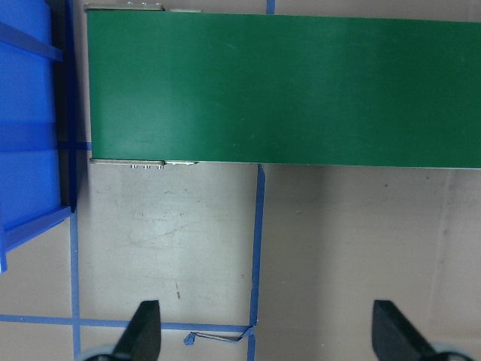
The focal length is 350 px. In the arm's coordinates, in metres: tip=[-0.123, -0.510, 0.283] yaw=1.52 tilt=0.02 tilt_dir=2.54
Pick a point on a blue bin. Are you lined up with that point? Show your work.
Blue bin: pixel (31, 208)
Where the gripper would land: (251, 204)
Gap right in the picture ≈ -0.241 m
Gap up in the picture ≈ 0.012 m
Picture right, in the arm's axes = (cos(yaw), sin(yaw)) = (cos(1.52), sin(1.52)) = (0.051, 0.999)
Picture up, in the arm's axes = (-sin(yaw), cos(yaw)) = (-0.999, 0.051)
Move = gap right × picture right + gap up × picture up = -0.241 × (0.051, 0.999) + 0.012 × (-0.999, 0.051) = (-0.024, -0.240) m
New position = tip + move = (-0.123, -0.510) + (-0.024, -0.240) = (-0.147, -0.750) m
Length of the move = √((-0.024)² + (-0.240)²) = 0.241 m
Lined up (within 0.02 m)? 0.241 ≥ 0.02, so no
